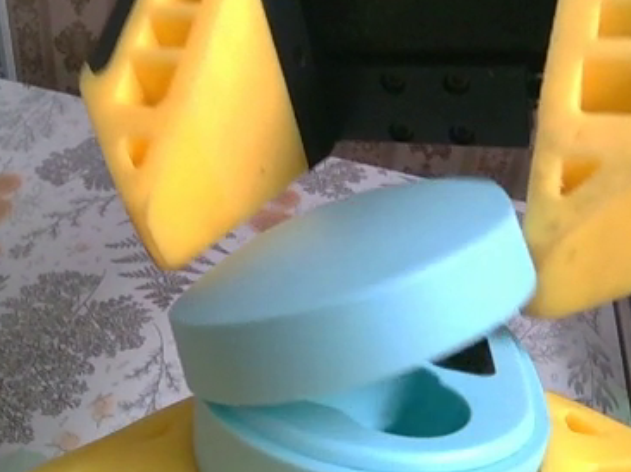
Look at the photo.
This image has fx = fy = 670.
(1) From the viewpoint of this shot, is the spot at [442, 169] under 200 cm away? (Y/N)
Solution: Y
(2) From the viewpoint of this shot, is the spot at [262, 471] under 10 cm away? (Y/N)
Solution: Y
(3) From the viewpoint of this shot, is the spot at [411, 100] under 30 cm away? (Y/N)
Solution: Y
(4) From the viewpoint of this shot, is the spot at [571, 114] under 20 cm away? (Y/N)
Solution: Y
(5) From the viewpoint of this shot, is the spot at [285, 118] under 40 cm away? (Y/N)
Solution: Y
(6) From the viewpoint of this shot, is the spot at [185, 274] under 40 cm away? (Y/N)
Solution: N
